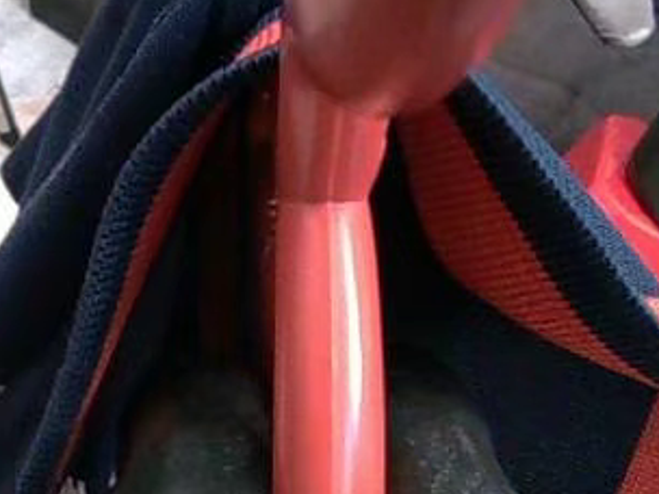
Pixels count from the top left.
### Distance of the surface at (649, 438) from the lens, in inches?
about 3.7 in

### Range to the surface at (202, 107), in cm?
about 8.2 cm

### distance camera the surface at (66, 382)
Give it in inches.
about 3.4 in

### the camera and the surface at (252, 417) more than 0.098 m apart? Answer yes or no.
no

